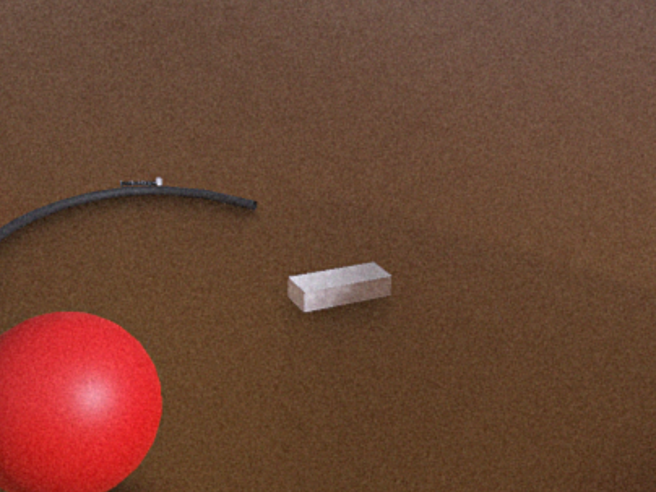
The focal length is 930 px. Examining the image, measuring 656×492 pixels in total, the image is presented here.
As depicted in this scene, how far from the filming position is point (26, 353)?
311 millimetres

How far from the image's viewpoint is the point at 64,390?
0.305 metres

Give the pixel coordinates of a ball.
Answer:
[60, 408]

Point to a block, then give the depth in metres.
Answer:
[338,286], 0.487 metres

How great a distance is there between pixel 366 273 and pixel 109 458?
217 mm

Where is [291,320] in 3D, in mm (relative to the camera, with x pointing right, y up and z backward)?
(-18, -38, -474)

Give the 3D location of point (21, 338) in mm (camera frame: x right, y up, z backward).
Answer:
(-102, -31, -317)

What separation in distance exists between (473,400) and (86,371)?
6.98 inches

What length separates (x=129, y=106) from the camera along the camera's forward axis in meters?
0.838

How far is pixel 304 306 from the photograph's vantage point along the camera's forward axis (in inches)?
18.95

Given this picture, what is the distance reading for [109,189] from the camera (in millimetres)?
621

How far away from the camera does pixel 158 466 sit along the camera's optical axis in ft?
1.181

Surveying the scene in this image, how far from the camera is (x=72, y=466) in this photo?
308 mm

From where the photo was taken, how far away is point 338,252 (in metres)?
0.556

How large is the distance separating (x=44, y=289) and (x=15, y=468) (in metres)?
0.200
